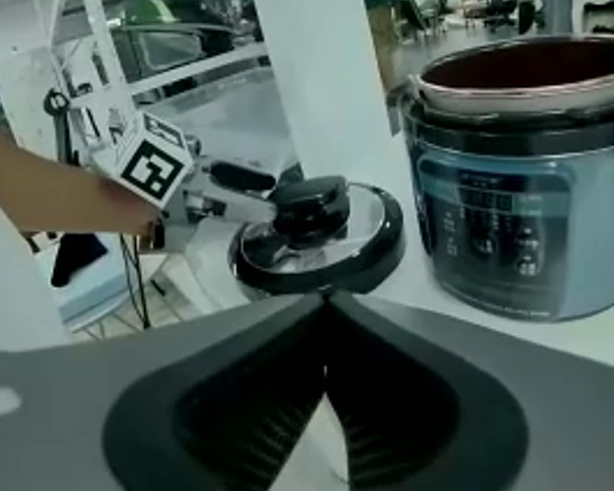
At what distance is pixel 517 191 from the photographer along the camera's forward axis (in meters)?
0.204

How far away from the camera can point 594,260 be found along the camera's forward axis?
217mm

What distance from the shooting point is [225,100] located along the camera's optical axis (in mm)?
1013

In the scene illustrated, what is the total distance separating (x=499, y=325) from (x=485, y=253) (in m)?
0.108

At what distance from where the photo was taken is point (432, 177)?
0.253 m

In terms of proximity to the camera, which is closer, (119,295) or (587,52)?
(587,52)

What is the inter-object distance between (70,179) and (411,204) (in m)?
0.463

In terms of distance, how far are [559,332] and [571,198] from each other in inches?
6.24

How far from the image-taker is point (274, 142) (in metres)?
1.171

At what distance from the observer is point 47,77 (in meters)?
3.929

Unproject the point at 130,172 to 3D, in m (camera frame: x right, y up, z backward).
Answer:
(-0.187, 0.068, -0.348)

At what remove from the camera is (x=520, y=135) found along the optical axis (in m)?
0.189

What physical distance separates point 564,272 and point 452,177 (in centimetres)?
11.0

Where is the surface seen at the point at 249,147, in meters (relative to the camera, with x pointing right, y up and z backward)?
(-0.197, 0.319, -1.131)

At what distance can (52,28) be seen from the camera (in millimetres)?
1335

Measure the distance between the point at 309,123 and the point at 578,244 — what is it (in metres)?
0.901

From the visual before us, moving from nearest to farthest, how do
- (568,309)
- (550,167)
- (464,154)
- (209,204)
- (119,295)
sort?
(550,167), (464,154), (568,309), (209,204), (119,295)

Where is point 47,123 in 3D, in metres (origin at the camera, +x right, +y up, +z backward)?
(-3.701, 1.444, -4.170)

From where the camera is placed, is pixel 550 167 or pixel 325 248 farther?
pixel 325 248

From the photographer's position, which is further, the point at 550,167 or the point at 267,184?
the point at 267,184

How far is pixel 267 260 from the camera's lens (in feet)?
1.340

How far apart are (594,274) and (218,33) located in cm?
113.4

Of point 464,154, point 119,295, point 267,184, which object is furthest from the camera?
point 119,295
